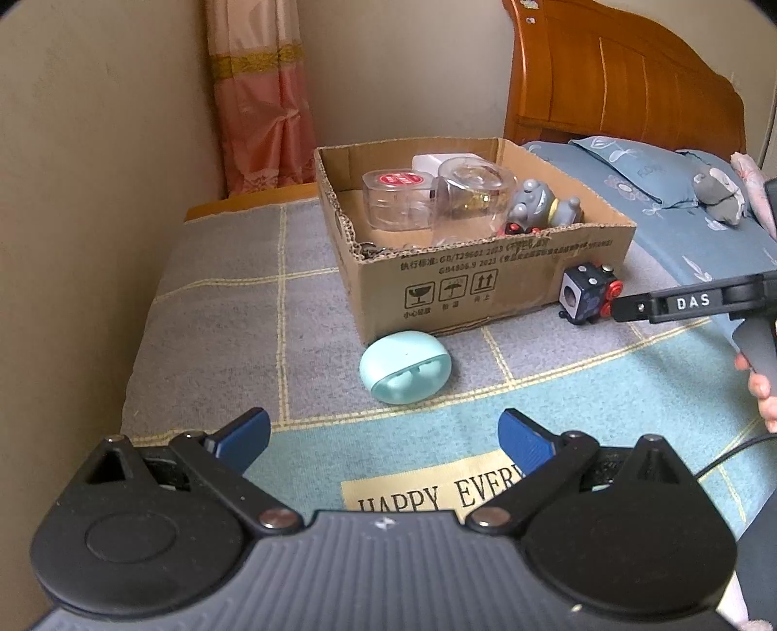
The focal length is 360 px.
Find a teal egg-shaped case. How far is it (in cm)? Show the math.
Position in the image: (406, 367)
Opposite edges: (362, 382), (448, 353)
Apparent size = sqrt((448 - 362)^2 + (382 - 353)^2) = 91 px
True size: about 5.7 cm
Distance from the camera = focal length * true size / apparent size = 360 * 5.7 / 91 = 22.5 cm
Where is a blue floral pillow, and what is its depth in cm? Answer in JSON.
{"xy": [665, 174], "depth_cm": 77.0}
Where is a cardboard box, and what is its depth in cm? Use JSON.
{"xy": [454, 288], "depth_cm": 23.4}
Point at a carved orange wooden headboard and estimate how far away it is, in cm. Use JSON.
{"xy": [592, 66], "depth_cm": 85.1}
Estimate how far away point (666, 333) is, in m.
0.267
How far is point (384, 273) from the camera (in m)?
0.208
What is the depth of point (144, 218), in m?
0.385
